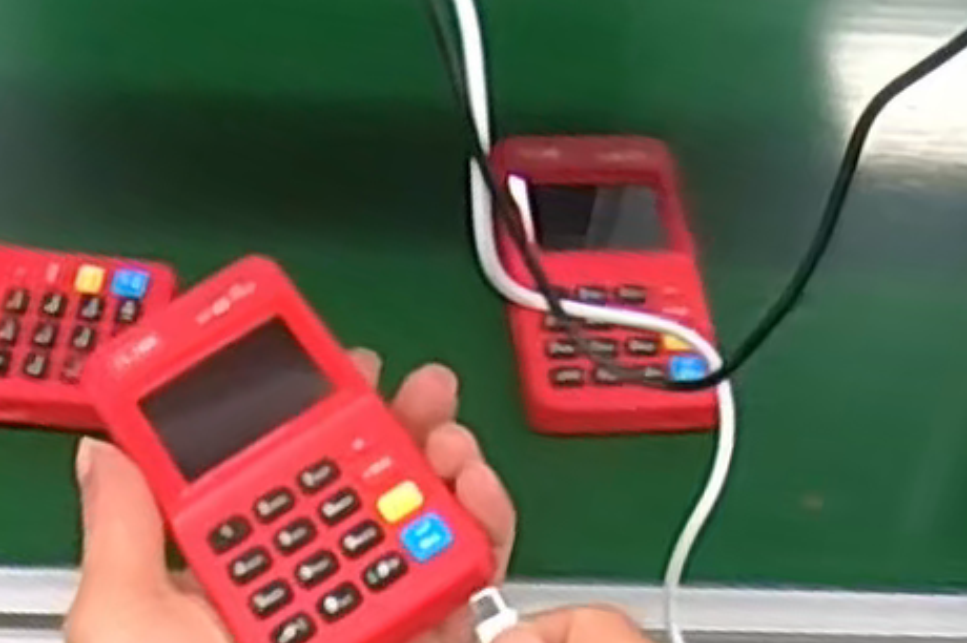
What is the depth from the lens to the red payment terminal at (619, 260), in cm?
56.1
